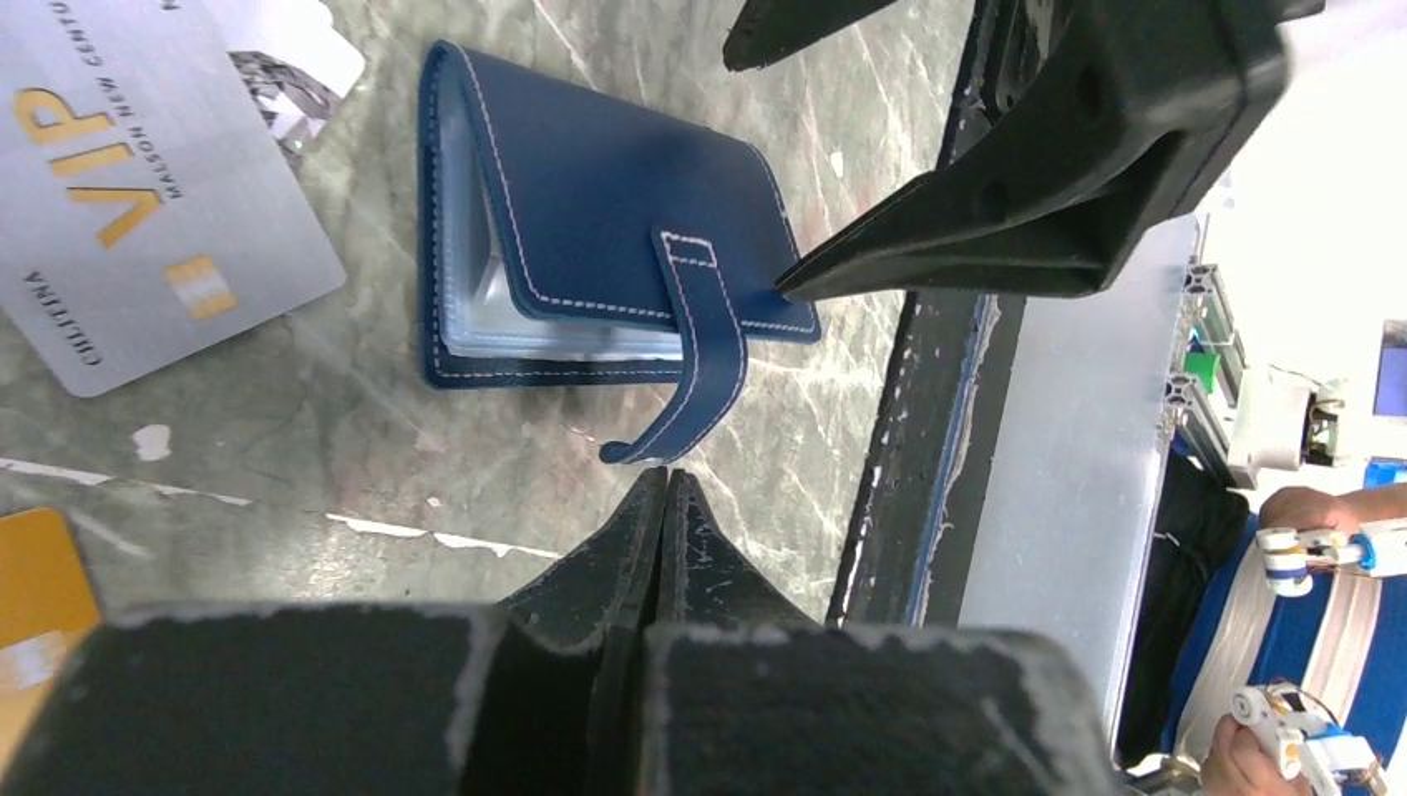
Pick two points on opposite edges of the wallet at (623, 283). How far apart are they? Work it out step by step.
Real size ≈ 10.4 cm
Edge pixels: (420, 216), (799, 342)
Size in the image = √((799 - 420)² + (342 - 216)²) = 399 px
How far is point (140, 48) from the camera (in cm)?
13.1
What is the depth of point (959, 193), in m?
0.137
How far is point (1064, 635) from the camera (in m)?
0.551
